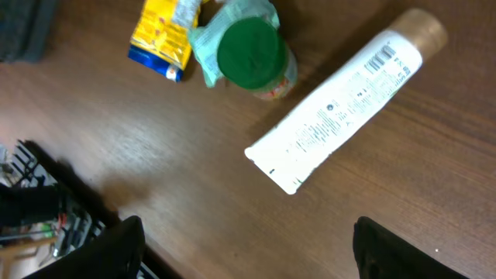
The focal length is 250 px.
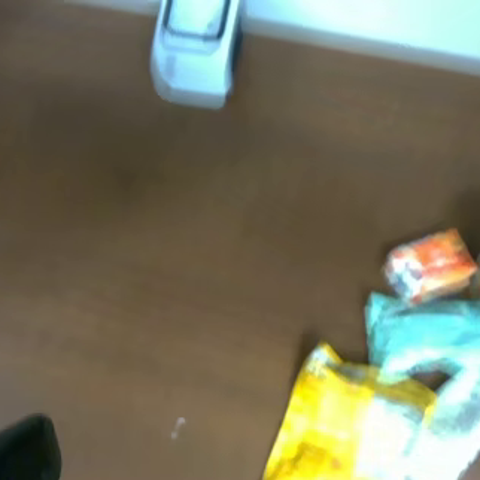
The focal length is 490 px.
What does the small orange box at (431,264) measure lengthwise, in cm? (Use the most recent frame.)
8.6
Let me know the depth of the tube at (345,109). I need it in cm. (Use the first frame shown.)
24.8
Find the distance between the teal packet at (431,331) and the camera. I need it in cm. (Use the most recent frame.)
44.3
